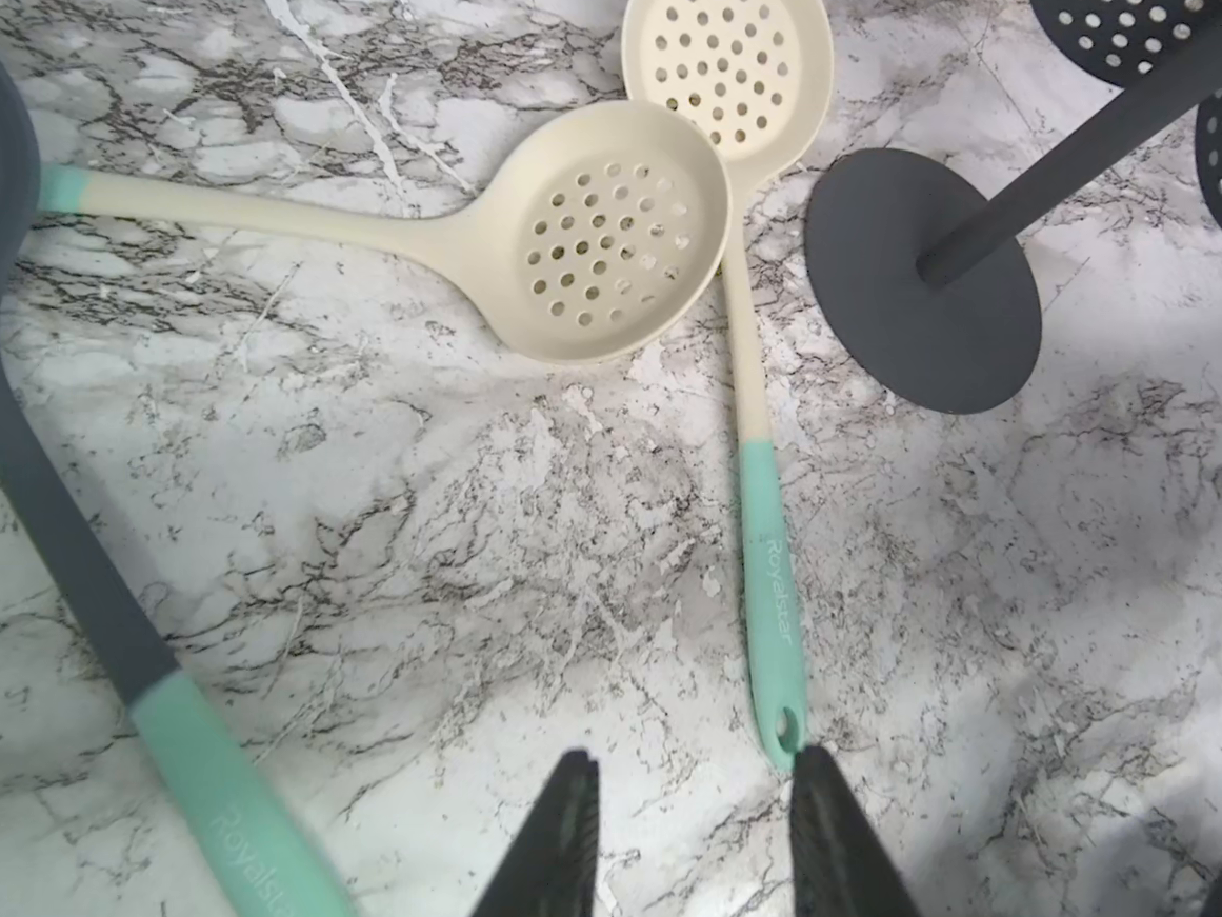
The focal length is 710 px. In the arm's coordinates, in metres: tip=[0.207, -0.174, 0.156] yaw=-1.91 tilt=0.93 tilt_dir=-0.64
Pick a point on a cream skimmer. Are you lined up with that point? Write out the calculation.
Cream skimmer: at (729, 53)
Where the gripper would land, going straight down: (513, 736)
Offset right in the picture ≈ 0.070 m
Offset up in the picture ≈ 0.263 m
Picture right, in the arm's axes = (cos(yaw), sin(yaw)) = (cos(-1.91), sin(-1.91)) = (-0.333, -0.943)
Picture up, in the arm's axes = (-sin(yaw), cos(yaw)) = (0.943, -0.333)
Move = offset right × picture right + offset up × picture up = 0.070 × (-0.333, -0.943) + 0.263 × (0.943, -0.333) = (0.225, -0.154) m
Goal = tip + move = (0.207, -0.174) + (0.225, -0.154) = (0.432, -0.328) m
Length of the move = √(0.225² + (-0.154)²) = 0.273 m
Lined up (within 0.02 m)? 0.273 ≥ 0.02, so no
